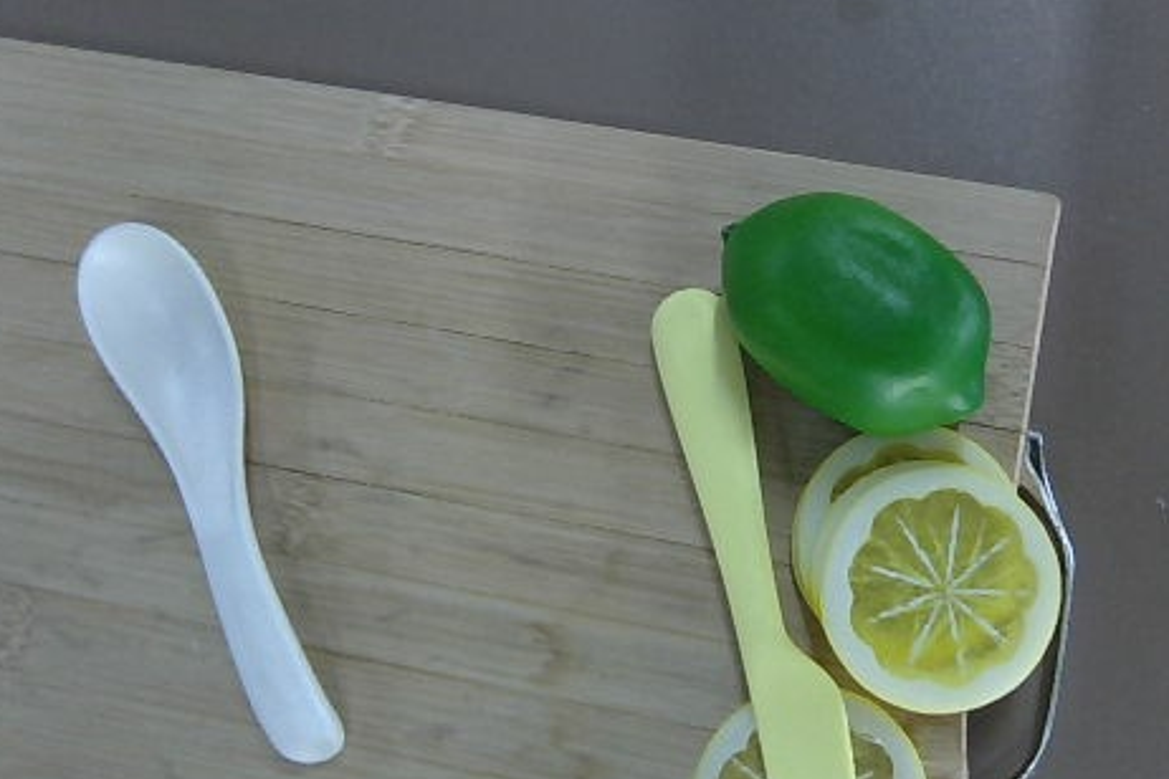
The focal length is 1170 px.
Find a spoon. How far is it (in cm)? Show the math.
Position in the image: (158, 330)
Opposite edges: (114, 225), (340, 747)
Apparent size = sqrt((340 - 114)^2 + (747 - 225)^2) = 569 px
True size: about 14.9 cm
Distance from the camera = focal length * true size / apparent size = 1170 * 14.9 / 569 = 30.6 cm
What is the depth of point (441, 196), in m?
0.33
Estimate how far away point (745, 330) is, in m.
0.28
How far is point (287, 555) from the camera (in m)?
0.31
